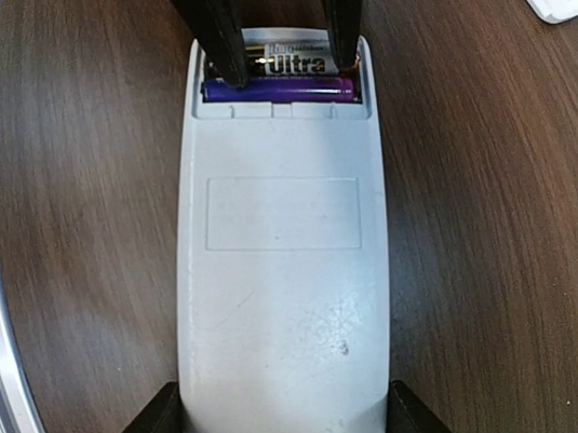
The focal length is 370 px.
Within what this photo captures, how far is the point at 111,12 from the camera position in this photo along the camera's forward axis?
11.2 cm

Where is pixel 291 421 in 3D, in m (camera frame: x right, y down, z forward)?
(0.001, 0.050, 0.080)

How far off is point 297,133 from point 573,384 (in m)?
0.148

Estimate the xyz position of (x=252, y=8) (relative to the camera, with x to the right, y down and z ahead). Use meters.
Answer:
(-0.013, -0.074, 0.116)

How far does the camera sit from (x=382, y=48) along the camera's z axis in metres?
0.117

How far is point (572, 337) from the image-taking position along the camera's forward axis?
0.111 metres

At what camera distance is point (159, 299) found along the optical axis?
0.102 metres

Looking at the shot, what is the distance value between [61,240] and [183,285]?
5.1 centimetres

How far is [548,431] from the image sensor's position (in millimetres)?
106

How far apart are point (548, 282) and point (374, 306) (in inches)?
3.16

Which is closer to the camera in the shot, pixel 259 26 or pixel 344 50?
pixel 344 50

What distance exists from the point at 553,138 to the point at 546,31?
0.056 metres

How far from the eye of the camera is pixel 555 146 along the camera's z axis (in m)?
0.119

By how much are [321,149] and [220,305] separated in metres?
0.046

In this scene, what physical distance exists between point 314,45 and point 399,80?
35mm

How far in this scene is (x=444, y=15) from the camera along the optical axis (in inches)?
4.79

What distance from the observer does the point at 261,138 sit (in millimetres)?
93

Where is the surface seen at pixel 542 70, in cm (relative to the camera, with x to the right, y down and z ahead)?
(11.0, -6.2, 12.3)

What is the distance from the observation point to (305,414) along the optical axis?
0.263 ft

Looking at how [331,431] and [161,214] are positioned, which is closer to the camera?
[331,431]

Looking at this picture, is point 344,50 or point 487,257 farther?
point 487,257
